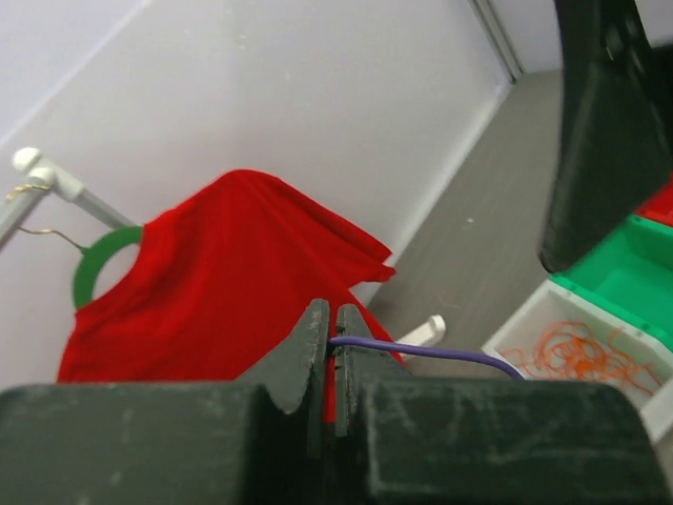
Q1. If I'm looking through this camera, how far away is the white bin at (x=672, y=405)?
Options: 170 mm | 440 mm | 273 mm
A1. 440 mm

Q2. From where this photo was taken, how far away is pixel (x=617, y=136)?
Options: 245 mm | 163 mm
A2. 163 mm

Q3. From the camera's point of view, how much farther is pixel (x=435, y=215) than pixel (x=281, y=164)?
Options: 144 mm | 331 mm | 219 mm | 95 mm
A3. 144 mm

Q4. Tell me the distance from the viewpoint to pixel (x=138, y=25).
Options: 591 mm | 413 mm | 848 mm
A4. 591 mm

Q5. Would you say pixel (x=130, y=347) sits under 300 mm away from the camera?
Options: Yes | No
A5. No

